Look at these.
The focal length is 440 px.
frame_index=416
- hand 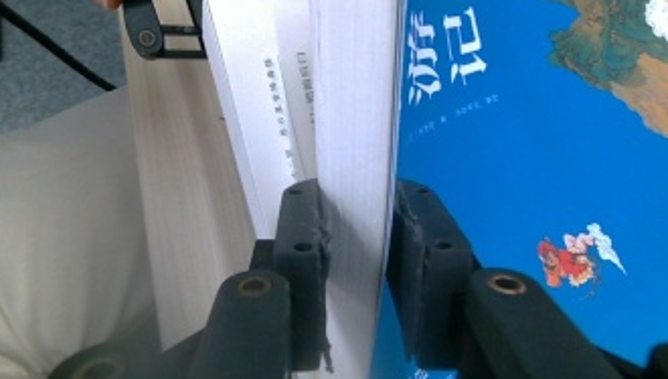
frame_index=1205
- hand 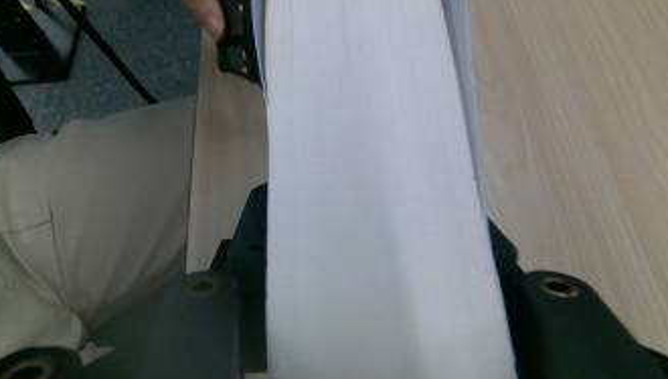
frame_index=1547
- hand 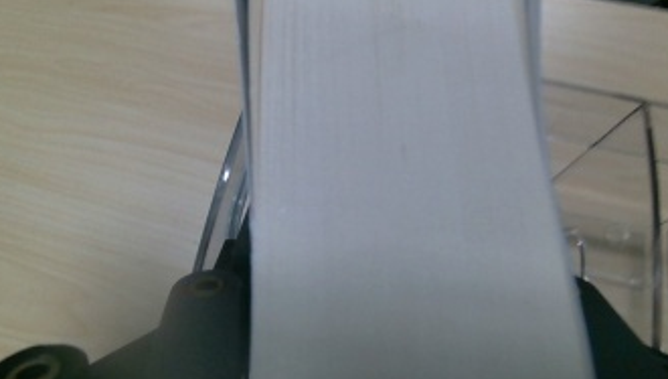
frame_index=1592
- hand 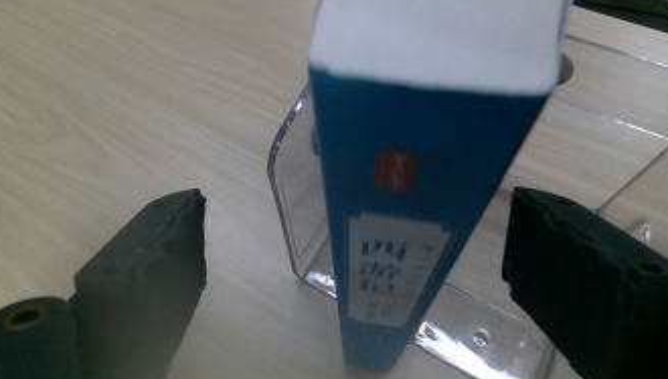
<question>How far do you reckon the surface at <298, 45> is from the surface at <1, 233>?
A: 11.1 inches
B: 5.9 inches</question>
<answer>A</answer>
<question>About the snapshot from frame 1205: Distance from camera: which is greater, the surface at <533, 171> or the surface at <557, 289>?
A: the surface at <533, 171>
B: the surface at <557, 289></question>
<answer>A</answer>
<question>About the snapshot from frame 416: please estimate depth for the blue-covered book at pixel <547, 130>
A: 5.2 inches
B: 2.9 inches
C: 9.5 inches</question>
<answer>C</answer>
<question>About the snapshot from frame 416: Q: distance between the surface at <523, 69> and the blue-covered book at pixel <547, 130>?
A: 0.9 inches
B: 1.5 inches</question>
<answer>B</answer>
